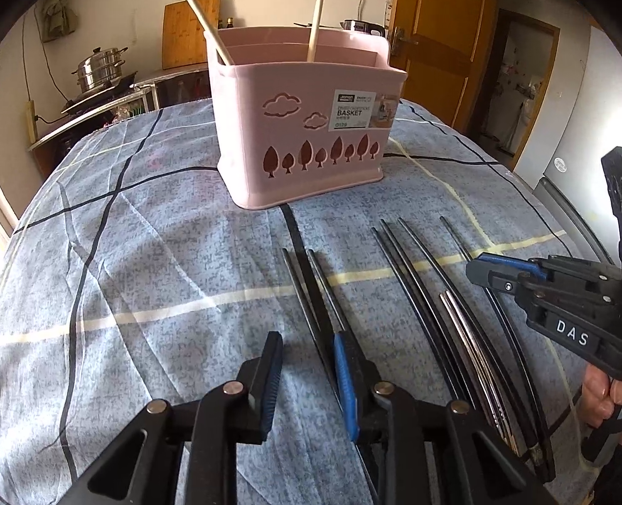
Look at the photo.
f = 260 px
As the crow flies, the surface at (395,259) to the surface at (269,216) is 9.3 cm.
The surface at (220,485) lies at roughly 3.5 cm from the camera.
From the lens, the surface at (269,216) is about 18.0 cm away.
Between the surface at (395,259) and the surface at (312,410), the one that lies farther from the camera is the surface at (395,259).
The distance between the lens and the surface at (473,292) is 15.1 cm.
